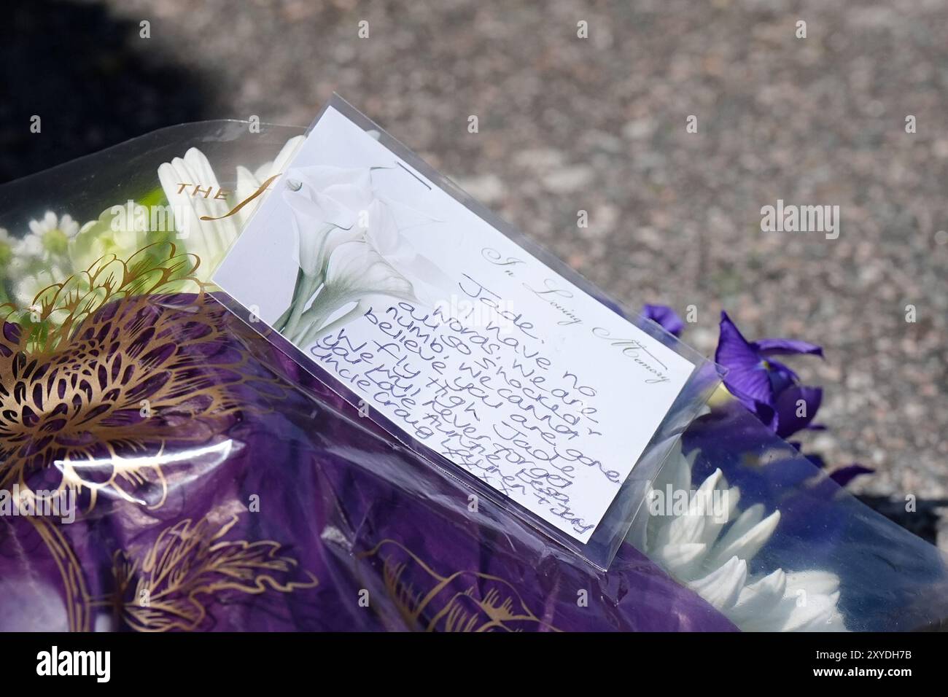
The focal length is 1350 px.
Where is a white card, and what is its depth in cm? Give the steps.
Pixel: (452, 327)
Edges: (270, 195), (634, 464)
Apparent size = sqrt((634 - 270)**2 + (464 - 195)**2) = 453 px
True size ~ 9.8 cm
Distance = focal length * true size / apparent size = 1350 * 9.8 / 453 = 29.2 cm
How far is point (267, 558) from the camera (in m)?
0.26
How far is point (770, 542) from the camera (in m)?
0.30
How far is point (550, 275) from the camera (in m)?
0.30
